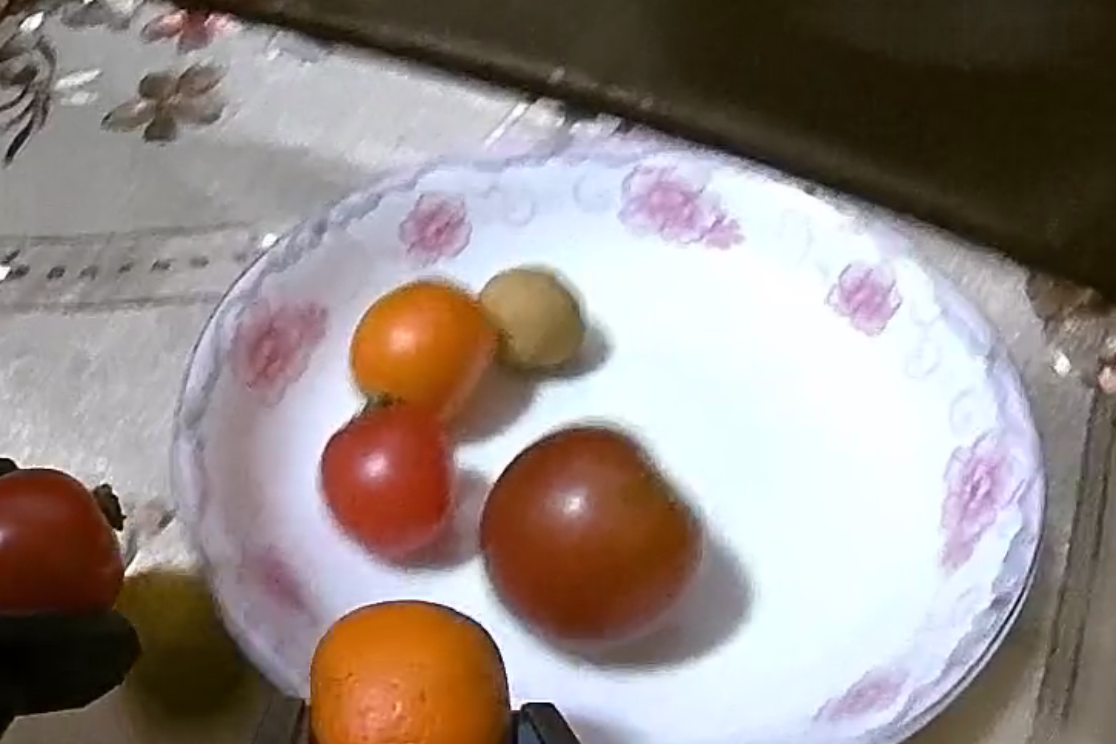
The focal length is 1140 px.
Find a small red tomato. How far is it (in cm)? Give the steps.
Pixel: (386, 481)
Edge pixels: (386, 403), (386, 561)
Span in pixels = 561 - 403 = 158 px
True span ~ 3.1 cm
Distance = focal length * true span / span in pixels = 1140 * 3.1 / 158 = 22.4 cm
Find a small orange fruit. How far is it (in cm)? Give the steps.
Pixel: (418, 345)
Edge pixels: (365, 311), (479, 383)
Span in pixels = sqrt((479 - 365)**2 + (383 - 311)**2) = 135 px
True span ~ 2.9 cm
Distance = focal length * true span / span in pixels = 1140 * 2.9 / 135 = 24.5 cm
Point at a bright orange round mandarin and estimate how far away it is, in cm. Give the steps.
Pixel: (409, 723)
Edge pixels: (311, 726), (508, 726)
Span in pixels = 508 - 311 = 197 px
True span ~ 2.3 cm
Distance = focal length * true span / span in pixels = 1140 * 2.3 / 197 = 13.3 cm
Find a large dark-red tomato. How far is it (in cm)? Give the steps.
Pixel: (587, 532)
Edge pixels: (516, 457), (656, 624)
Span in pixels = sqrt((656 - 516)**2 + (624 - 457)**2) = 218 px
True span ~ 3.9 cm
Distance = focal length * true span / span in pixels = 1140 * 3.9 / 218 = 20.4 cm
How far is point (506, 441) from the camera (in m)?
0.255
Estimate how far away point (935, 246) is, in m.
0.294
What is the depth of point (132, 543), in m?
0.246
